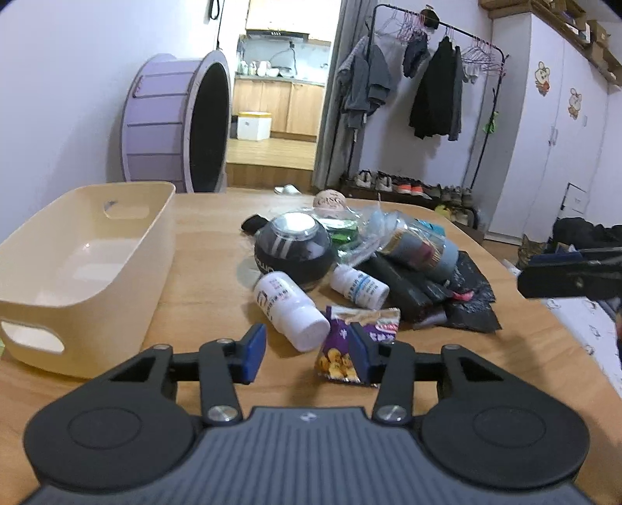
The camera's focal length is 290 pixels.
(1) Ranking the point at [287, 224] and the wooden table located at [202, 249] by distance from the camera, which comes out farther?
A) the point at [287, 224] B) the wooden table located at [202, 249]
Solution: B) the wooden table located at [202, 249]
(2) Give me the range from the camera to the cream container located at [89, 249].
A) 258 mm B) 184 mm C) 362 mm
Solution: A) 258 mm
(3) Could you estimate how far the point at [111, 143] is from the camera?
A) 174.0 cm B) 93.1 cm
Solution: B) 93.1 cm
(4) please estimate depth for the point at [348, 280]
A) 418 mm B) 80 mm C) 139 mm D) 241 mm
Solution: D) 241 mm
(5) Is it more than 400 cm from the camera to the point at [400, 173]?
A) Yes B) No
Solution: B) No
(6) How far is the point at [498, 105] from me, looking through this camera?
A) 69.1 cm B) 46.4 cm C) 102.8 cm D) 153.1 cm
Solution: D) 153.1 cm
